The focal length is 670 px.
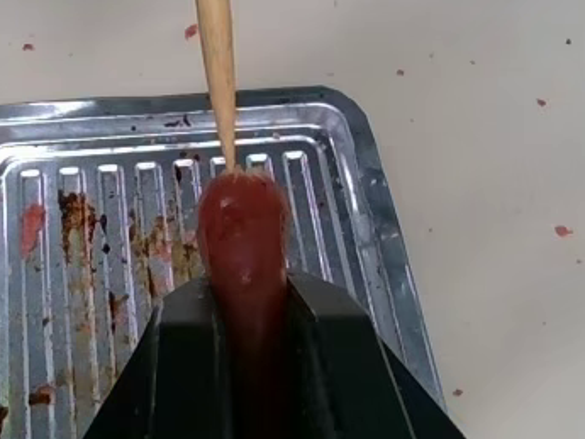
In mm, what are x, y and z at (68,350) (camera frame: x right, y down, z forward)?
(-61, 36, 176)

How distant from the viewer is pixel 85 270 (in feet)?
0.612

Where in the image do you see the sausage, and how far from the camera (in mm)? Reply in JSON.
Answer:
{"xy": [243, 243], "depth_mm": 83}

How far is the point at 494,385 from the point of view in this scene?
8.07 inches

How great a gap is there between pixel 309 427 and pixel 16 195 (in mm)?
149

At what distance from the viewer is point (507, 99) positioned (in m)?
0.251

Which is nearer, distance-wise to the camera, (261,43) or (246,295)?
(246,295)

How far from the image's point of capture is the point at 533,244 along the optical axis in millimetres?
227

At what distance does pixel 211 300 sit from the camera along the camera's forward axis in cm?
8.4

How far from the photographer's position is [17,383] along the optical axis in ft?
0.557

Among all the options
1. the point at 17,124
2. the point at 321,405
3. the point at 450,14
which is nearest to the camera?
the point at 321,405

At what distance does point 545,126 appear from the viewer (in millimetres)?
249

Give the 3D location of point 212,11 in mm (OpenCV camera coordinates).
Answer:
(-12, -30, 96)

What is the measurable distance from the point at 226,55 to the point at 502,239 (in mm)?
152

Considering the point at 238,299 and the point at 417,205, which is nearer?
the point at 238,299

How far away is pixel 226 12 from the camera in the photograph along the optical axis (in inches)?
3.83

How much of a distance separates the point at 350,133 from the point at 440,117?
4.1 cm

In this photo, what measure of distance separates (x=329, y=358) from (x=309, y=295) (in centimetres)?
1.5
